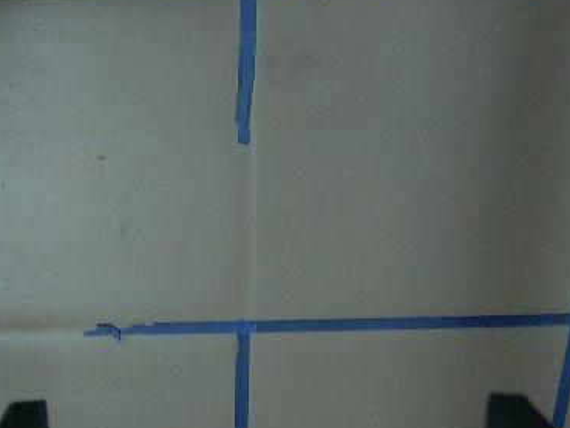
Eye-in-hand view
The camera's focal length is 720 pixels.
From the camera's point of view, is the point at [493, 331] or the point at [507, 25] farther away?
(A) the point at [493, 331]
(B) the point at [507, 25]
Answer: A
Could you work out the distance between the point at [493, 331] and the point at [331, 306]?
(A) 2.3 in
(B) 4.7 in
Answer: B
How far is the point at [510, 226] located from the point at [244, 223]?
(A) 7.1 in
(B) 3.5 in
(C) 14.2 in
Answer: A
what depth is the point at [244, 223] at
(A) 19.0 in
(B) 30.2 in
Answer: A
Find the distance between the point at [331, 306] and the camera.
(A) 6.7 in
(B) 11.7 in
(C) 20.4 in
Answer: C
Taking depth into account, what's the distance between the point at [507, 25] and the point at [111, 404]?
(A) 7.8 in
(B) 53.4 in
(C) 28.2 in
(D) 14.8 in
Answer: D
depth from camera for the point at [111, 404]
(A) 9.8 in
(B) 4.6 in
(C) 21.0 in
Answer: C
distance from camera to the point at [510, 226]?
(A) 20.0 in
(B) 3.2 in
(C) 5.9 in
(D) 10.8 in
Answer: A
